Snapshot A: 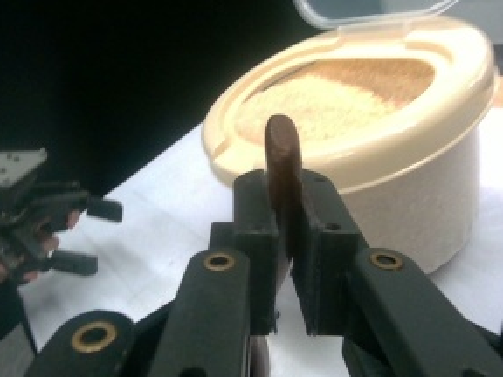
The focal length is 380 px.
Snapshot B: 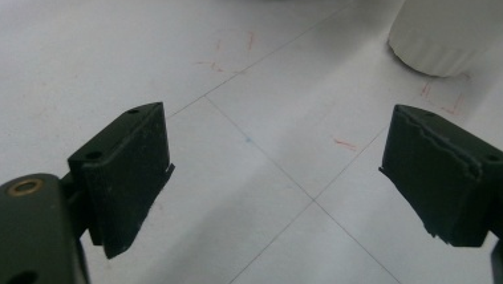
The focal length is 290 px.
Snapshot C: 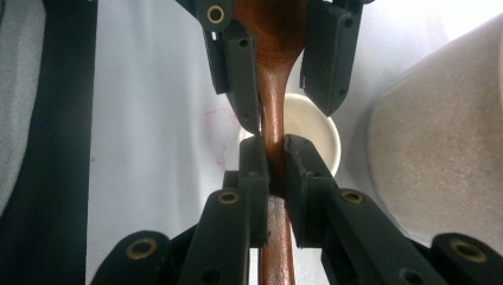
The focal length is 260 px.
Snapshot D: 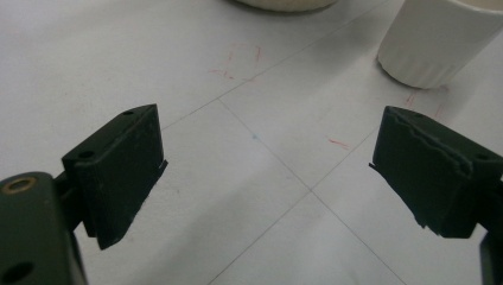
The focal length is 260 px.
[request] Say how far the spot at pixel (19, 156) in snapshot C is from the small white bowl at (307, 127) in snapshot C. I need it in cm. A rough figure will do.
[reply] 25 cm.
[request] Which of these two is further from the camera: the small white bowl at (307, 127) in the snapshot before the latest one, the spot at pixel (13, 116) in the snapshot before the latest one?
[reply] The spot at pixel (13, 116) in the snapshot before the latest one.
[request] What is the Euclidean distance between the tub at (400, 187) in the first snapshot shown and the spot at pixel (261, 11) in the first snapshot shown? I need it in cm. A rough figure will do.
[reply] 137 cm.
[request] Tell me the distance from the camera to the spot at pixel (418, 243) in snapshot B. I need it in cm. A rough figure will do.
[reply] 14 cm.
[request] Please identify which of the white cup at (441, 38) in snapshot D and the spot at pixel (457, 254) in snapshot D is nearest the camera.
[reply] The spot at pixel (457, 254) in snapshot D.
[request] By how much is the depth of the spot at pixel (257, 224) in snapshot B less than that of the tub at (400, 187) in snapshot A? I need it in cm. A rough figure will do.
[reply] 7 cm.
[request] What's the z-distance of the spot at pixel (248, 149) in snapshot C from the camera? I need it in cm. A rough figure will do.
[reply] 9 cm.
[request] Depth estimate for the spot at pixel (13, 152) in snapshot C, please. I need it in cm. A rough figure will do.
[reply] 23 cm.
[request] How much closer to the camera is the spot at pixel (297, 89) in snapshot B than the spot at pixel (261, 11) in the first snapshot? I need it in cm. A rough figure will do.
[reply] 122 cm.
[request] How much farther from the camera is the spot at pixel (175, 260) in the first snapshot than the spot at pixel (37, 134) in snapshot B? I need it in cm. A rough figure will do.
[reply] 26 cm.
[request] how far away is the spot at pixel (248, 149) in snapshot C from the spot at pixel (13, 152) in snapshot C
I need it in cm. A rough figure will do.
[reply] 25 cm.
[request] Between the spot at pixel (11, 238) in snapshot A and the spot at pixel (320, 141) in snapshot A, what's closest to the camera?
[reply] The spot at pixel (320, 141) in snapshot A.
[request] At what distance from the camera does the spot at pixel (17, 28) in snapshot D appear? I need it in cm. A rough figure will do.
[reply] 21 cm.
